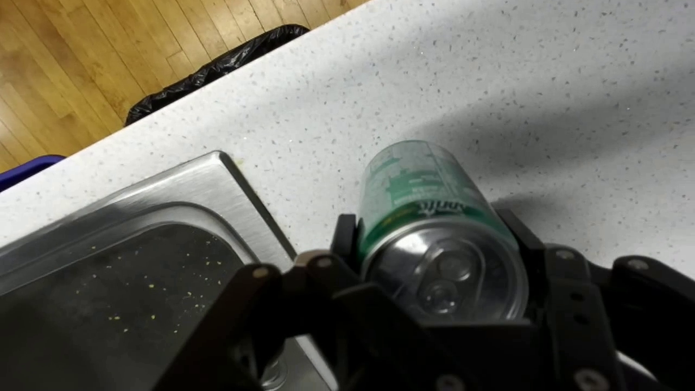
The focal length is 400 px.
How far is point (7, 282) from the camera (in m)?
0.354
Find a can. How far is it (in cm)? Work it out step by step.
Location: (437, 247)
Edge pixels: (358, 236), (506, 227)
Size in pixels = sqrt((506 - 358)^2 + (236 - 227)^2) = 148 px
Actual size: about 4.8 cm
Depth = focal length * actual size / size in pixels = 400 * 4.8 / 148 = 13.0 cm
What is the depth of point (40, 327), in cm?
43.0
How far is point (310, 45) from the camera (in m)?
0.257
